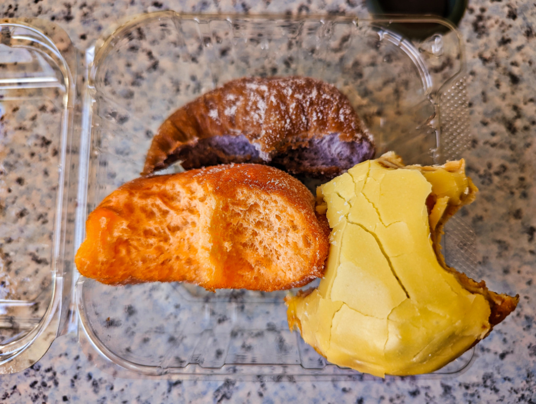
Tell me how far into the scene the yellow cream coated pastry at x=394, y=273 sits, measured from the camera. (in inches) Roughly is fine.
About 6 in.
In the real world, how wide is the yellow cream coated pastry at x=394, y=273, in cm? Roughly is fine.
About 8 cm.
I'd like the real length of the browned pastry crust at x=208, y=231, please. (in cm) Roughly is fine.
About 9 cm.
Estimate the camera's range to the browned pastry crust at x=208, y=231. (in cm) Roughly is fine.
About 16 cm.
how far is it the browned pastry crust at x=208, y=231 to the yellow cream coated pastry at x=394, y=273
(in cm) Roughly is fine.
About 7 cm.
